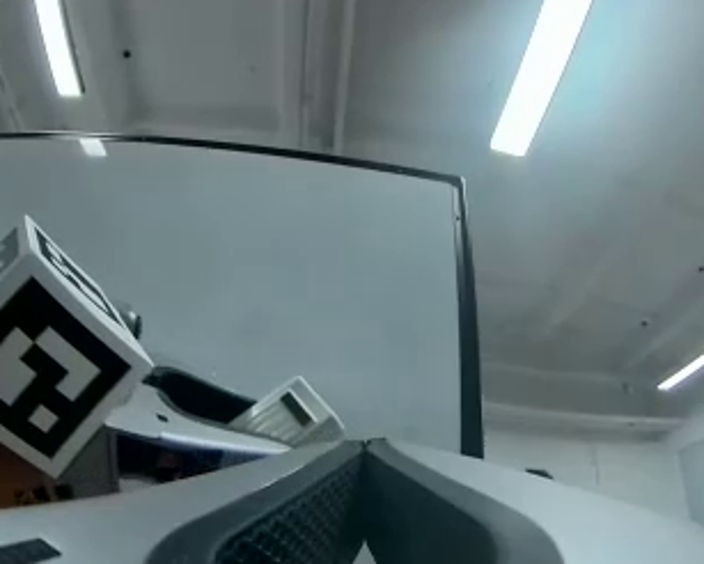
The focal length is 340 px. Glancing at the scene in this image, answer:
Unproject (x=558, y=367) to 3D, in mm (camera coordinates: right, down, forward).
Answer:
(2717, 1173, 4069)

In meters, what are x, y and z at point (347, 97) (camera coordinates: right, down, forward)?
(-0.046, -1.258, 2.178)

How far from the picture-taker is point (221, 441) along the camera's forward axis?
171mm

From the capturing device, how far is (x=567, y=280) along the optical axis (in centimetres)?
299.0

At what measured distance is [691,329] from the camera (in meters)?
3.069

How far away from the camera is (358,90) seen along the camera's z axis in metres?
2.146

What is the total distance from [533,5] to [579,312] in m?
2.978

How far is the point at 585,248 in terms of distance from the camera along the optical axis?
2.688m

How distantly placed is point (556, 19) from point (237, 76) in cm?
199.3

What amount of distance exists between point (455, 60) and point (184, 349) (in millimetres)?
2328

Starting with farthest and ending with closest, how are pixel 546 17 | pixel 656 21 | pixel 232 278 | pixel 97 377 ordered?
pixel 656 21 > pixel 546 17 > pixel 232 278 > pixel 97 377

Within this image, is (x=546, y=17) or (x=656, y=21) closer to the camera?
(x=546, y=17)

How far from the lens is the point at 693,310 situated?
287.6 cm

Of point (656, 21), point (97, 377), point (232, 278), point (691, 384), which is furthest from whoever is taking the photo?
point (691, 384)

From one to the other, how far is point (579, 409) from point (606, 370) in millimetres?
786

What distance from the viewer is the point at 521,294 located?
3.251m

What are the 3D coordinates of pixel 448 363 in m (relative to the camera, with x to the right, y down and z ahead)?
(0.096, 0.083, 0.336)

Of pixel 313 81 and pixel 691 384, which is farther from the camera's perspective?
pixel 691 384

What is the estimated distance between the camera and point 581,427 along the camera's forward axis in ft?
12.502

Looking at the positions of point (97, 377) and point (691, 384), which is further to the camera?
point (691, 384)

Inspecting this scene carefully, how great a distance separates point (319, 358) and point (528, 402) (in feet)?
14.118

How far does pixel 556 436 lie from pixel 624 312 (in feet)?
6.007

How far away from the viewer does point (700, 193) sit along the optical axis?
79.38 inches
